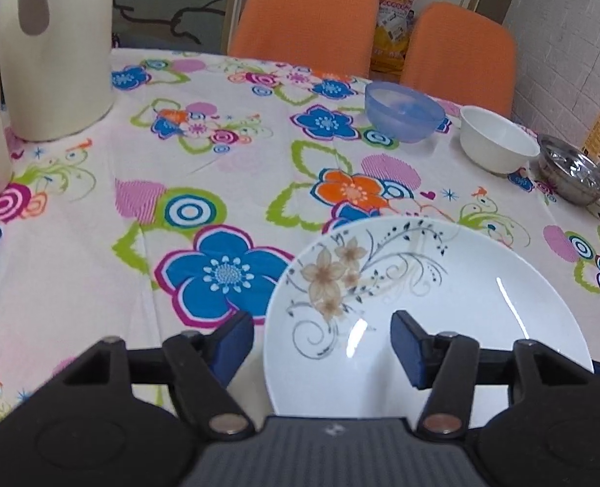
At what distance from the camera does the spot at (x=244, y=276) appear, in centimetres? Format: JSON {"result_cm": 23.2}
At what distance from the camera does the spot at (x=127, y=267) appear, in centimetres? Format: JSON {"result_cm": 21.8}
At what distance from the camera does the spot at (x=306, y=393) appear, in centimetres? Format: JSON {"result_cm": 14.0}
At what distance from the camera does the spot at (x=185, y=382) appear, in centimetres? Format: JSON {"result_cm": 7.7}
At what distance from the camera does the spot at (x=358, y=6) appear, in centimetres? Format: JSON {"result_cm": 77.8}
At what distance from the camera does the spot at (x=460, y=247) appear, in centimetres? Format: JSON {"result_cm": 20.4}
